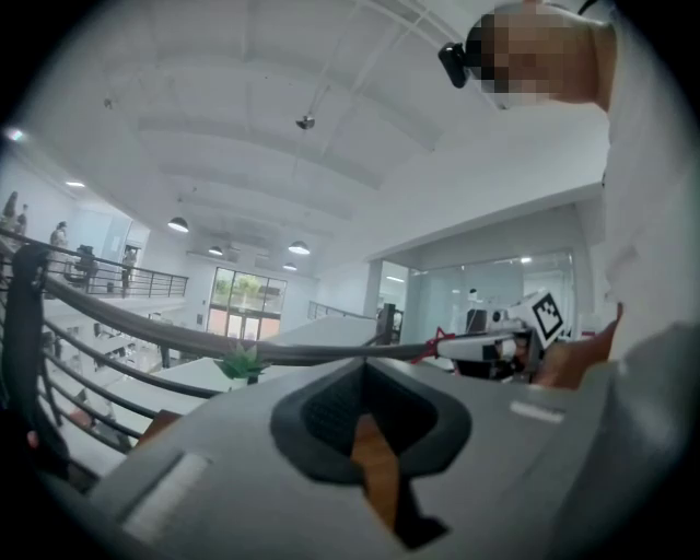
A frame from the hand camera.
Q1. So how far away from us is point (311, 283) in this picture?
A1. The camera is separated from point (311, 283) by 286.1 in.

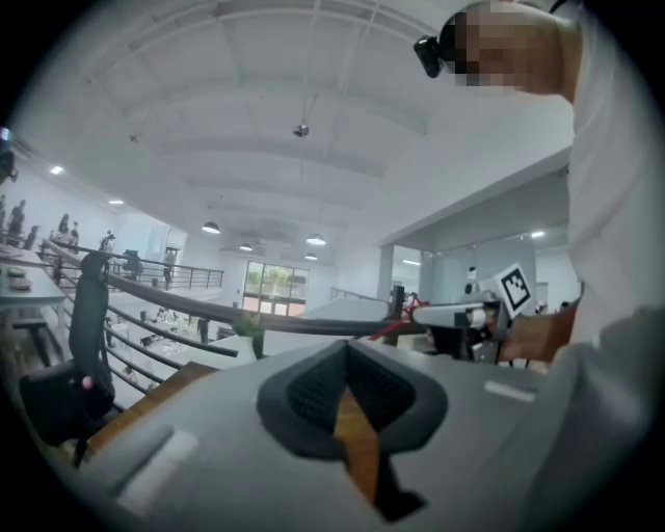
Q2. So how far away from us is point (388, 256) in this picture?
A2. The camera is separated from point (388, 256) by 154.7 in.

